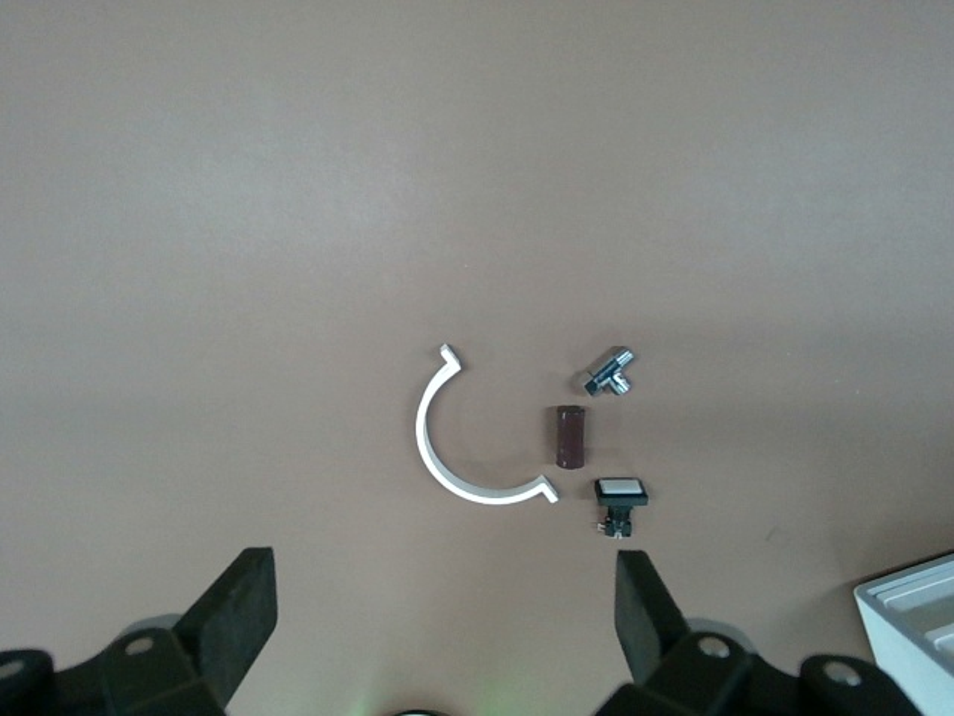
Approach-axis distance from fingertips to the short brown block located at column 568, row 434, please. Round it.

0.42 meters

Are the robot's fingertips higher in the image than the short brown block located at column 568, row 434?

no

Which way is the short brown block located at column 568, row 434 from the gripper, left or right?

right

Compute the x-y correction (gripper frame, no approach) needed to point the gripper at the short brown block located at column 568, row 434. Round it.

0.10 meters to the right, 0.05 meters down

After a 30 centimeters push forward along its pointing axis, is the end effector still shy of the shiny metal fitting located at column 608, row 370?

yes

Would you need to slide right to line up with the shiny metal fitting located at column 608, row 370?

yes

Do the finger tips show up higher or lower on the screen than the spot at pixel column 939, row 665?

higher

